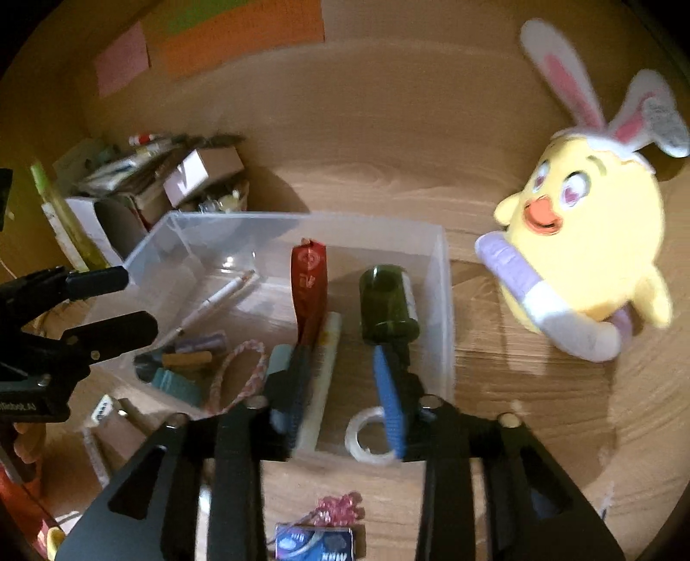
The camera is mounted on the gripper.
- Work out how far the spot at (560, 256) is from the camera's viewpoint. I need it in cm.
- 13.0 cm.
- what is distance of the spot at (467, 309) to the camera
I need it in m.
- 0.223 m.
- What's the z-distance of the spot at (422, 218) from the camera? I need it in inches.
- 11.5 in.
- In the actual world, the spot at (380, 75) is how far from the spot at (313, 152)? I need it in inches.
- 4.5 in.
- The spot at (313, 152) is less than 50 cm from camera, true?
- Yes.
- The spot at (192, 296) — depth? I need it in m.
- 0.252 m.
